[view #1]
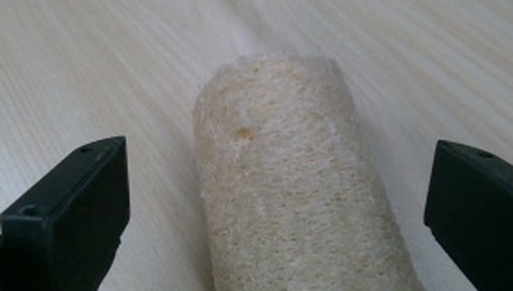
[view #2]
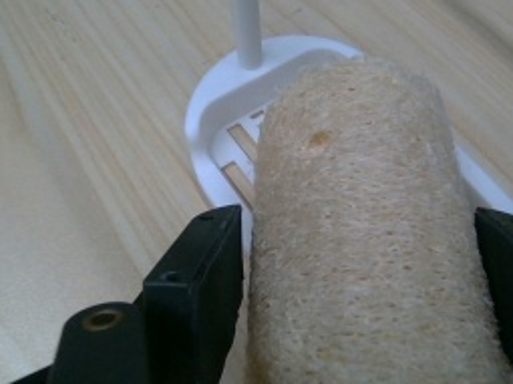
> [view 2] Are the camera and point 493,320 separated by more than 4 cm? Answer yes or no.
Yes.
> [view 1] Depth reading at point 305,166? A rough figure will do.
9 cm.
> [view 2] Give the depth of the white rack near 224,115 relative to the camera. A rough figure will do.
14 cm.
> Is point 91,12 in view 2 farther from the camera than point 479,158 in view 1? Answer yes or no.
Yes.
